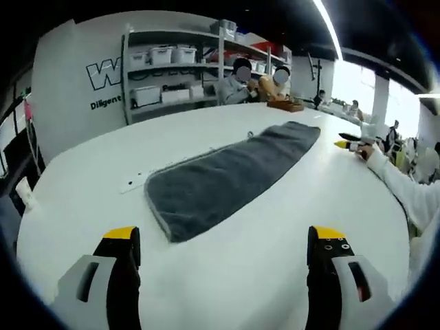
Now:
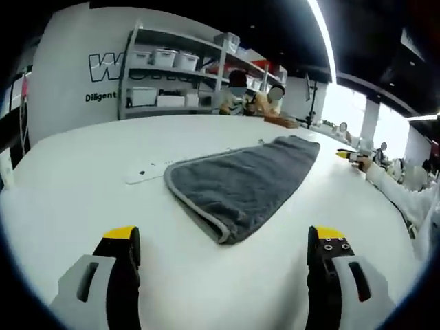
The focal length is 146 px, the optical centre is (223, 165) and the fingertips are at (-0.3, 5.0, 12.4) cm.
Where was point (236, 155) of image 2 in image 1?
[212, 156]
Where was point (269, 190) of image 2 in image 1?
[233, 194]
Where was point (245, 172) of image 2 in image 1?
[215, 175]
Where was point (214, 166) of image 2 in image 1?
[186, 172]
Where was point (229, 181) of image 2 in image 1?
[195, 187]
